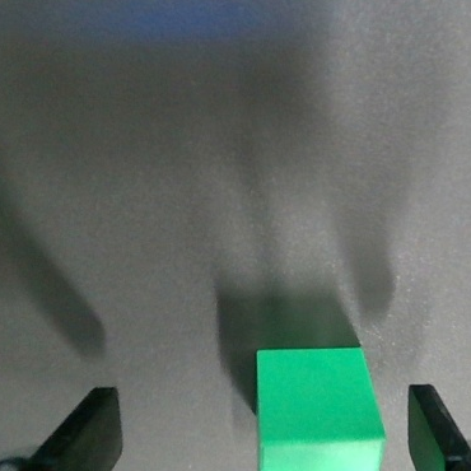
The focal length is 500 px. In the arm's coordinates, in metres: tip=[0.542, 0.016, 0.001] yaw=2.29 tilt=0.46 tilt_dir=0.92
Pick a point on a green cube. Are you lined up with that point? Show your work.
Green cube: pixel (317, 443)
Spot straight below the gripper: (265, 418)
Error right in the image ~ 0.014 m
Error up in the image ~ 0.020 m, after correcting for the viewing angle (in raw pixels, the point is below the landing spot)
Image right, in the arm's axes = (cos(yaw), sin(yaw)) = (cos(2.29), sin(2.29)) = (-0.659, 0.752)
Image up, in the arm's axes = (-sin(yaw), cos(yaw)) = (-0.752, -0.659)
Move = error right * image right + error up * image up = 0.014 * (-0.659, 0.752) + 0.020 * (-0.752, -0.659) = (-0.024, -0.003) m
Goal = tip + move = (0.542, 0.016) + (-0.024, -0.003) = (0.518, 0.013) m
Length of the move = sqrt((-0.024)**2 + (-0.003)**2) = 0.024 m
Lined up (within 0.02 m)? 0.024 >= 0.02, so no
